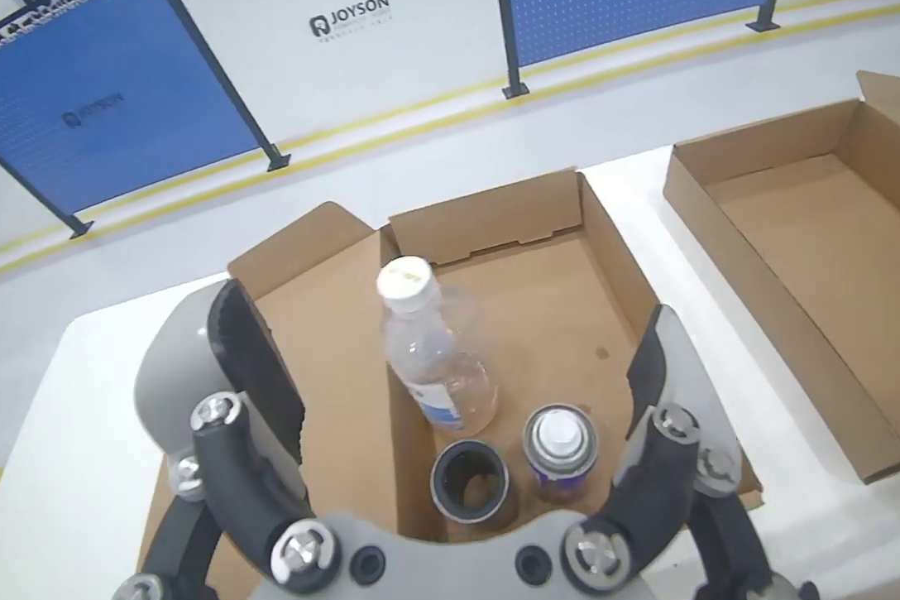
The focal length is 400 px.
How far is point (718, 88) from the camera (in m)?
1.830
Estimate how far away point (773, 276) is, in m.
0.290
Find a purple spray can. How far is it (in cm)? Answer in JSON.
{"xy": [561, 453], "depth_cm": 21.7}
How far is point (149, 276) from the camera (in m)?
1.952
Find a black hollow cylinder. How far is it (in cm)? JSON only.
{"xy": [469, 484], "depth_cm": 30.1}
